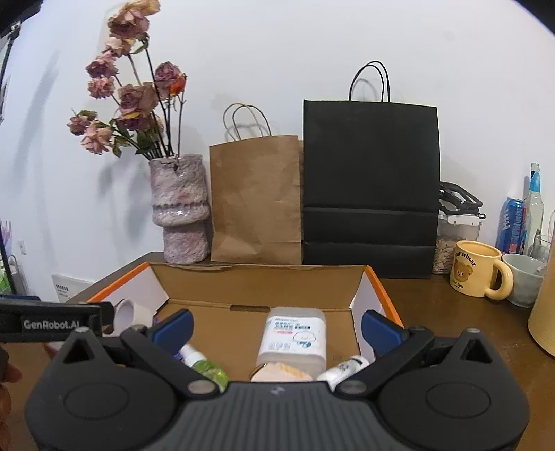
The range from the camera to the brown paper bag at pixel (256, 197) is 53.0 cm.
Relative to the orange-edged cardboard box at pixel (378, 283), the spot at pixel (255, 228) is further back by 25.9 cm.
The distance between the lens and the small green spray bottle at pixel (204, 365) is 22.2 cm.
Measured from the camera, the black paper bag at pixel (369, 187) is 43.5 cm away.
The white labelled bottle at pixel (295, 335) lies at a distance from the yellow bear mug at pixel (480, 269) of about 34.9 cm.
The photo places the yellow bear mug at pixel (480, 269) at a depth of 34.5 cm.
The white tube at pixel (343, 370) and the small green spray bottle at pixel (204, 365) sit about 12.8 cm from each other.
